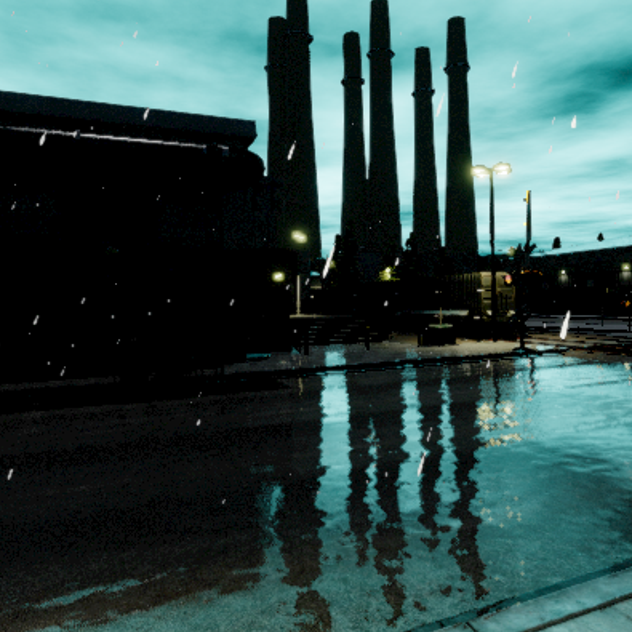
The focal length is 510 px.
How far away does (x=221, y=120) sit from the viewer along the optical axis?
22238 mm

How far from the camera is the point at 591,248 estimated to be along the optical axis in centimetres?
6110

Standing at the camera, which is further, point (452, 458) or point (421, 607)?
point (452, 458)

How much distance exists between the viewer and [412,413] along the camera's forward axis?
12.8 m

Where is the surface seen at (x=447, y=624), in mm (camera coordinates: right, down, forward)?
(1149, 2667, 4452)

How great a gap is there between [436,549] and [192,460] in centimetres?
525

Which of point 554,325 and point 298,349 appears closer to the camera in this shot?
point 298,349

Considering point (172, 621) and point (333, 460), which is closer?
point (172, 621)

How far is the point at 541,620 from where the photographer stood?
13.4 ft

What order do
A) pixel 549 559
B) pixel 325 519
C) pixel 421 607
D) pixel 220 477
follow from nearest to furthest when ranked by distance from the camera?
pixel 421 607, pixel 549 559, pixel 325 519, pixel 220 477

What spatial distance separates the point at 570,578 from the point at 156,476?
21.2 feet

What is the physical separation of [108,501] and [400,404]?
26.9 feet

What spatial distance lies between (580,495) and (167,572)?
563 cm

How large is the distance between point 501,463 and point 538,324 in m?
40.5

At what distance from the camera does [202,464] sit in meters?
9.39

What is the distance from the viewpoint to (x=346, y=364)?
20676 mm

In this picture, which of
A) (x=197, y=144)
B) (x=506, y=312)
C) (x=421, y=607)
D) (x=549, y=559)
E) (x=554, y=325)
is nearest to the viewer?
(x=421, y=607)

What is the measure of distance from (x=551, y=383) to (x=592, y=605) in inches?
526

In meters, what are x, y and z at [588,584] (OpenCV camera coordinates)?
(2.46, 2.42, 4.54)

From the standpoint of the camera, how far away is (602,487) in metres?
7.52

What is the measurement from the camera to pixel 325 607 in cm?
493

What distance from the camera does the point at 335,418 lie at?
1258cm

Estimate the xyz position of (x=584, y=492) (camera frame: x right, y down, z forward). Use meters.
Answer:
(3.97, 2.58, 7.37)
